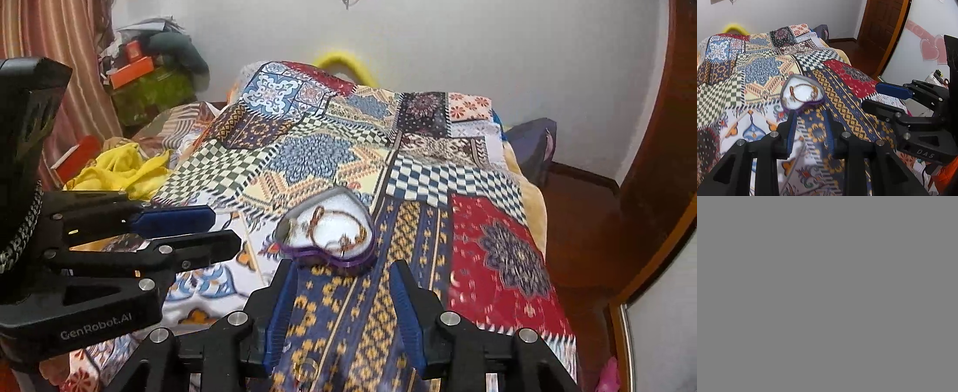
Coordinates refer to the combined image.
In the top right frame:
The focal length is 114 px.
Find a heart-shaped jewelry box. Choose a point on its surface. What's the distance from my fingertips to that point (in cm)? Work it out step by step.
Where the fingertips would meet: at (810, 114), depth ≈ 13.1 cm
Heart-shaped jewelry box: at (802, 94), depth ≈ 25.5 cm
Forward = object depth − fingertip depth = 25.5 − 13.1 = 12.4 cm
Right of the fingertips ≈ -1.8 cm
Down from the fingertips ≈ -1.2 cm
Distance = √(forward² + right² + down²) = √(12.4² + (-1.8)² + (-1.2)²) = 12.6 cm
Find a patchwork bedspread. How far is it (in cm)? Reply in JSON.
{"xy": [766, 68], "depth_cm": 32.0}
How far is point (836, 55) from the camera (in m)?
0.52
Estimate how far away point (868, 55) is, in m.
1.82
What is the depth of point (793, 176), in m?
0.14
